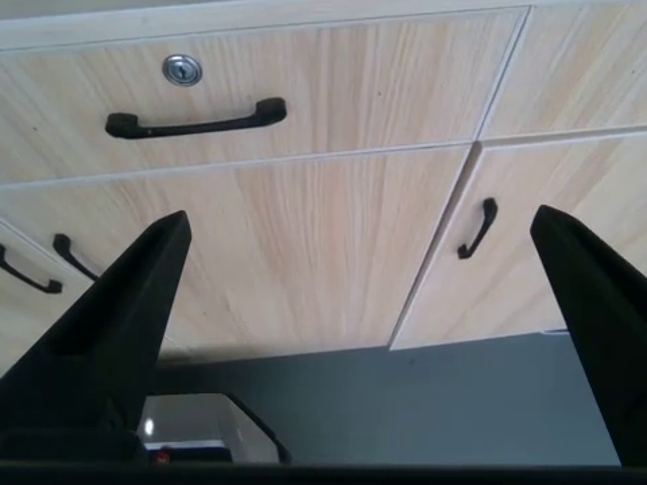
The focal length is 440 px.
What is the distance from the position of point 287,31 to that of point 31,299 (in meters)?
0.567

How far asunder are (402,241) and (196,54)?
14.48 inches

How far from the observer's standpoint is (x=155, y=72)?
287mm

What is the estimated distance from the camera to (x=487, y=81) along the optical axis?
33.3cm

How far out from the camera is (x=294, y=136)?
36.4 centimetres

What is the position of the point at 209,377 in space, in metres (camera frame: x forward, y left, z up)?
(1.041, 0.266, -0.318)

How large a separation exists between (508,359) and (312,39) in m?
0.994

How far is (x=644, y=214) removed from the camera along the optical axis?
59.0 cm

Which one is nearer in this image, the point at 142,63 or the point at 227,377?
the point at 142,63

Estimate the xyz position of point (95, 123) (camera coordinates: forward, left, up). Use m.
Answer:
(0.324, 0.166, 0.087)

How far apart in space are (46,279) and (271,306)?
329 mm

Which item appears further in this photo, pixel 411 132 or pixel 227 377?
pixel 227 377

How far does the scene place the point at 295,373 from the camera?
1.050 m

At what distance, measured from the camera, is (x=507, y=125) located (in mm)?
387

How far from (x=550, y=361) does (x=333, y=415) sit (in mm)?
540

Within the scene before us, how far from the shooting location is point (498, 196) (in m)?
0.495

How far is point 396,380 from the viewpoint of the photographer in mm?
1044

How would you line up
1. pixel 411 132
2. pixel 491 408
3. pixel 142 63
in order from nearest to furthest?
1. pixel 142 63
2. pixel 411 132
3. pixel 491 408

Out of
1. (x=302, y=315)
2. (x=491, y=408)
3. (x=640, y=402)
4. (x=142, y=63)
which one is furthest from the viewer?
(x=491, y=408)

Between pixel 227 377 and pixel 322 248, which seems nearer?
pixel 322 248

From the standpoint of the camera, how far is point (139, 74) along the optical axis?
28.8 centimetres

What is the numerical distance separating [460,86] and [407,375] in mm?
841

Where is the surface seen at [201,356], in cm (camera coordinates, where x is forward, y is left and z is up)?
(100.0, 27.4, -25.7)
